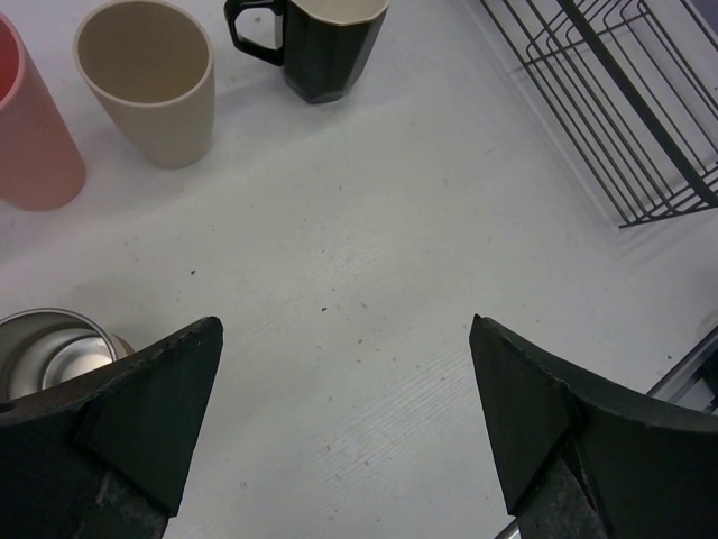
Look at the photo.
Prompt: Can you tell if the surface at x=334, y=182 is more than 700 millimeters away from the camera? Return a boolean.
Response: false

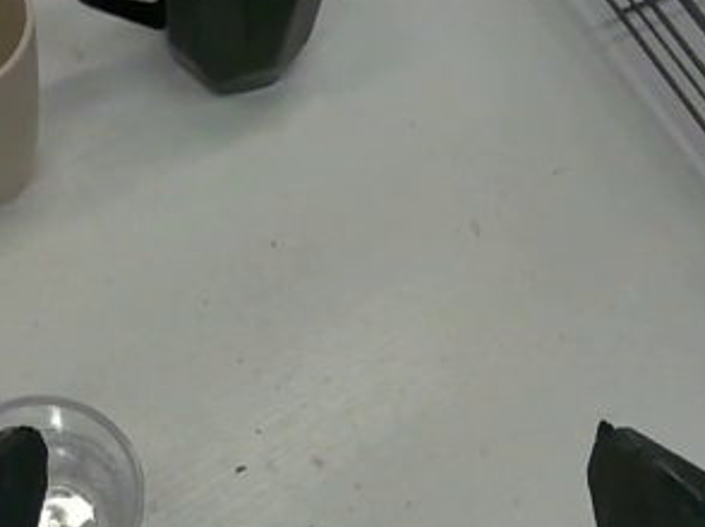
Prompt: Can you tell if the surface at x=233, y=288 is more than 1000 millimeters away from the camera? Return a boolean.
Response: false

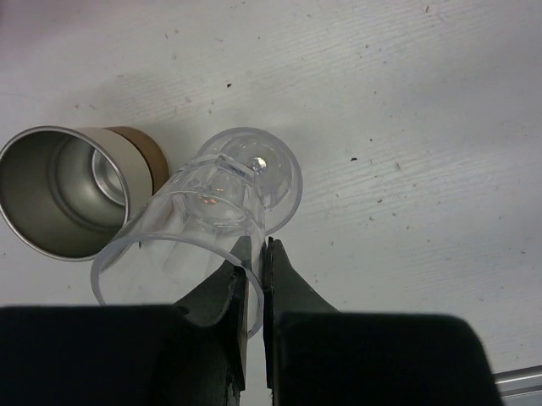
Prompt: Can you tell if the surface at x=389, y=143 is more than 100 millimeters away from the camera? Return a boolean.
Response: true

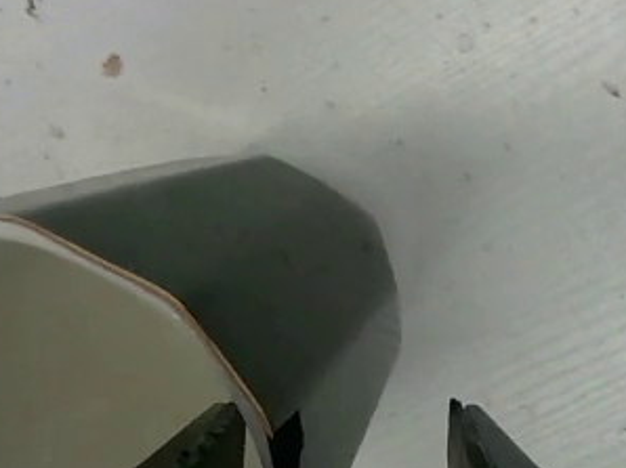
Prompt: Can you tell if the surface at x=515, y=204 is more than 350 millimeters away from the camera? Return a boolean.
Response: false

